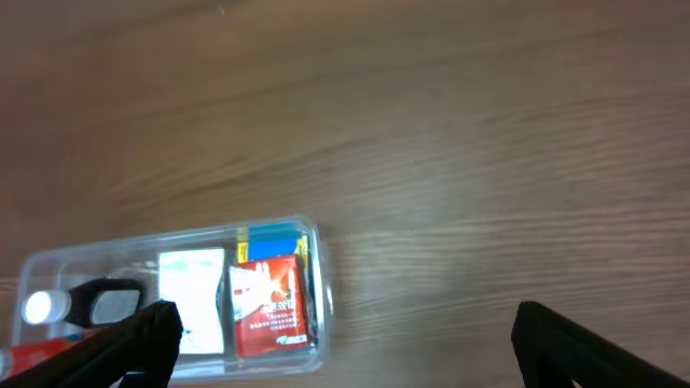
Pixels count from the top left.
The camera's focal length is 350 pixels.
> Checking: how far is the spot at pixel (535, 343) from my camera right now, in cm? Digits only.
8.4
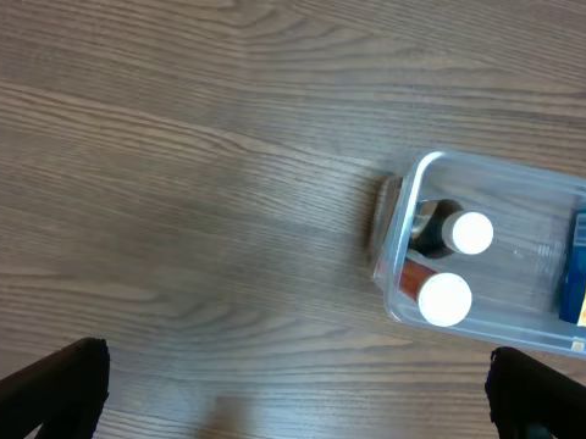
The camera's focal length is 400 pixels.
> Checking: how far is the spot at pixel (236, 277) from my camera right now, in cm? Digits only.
37.8
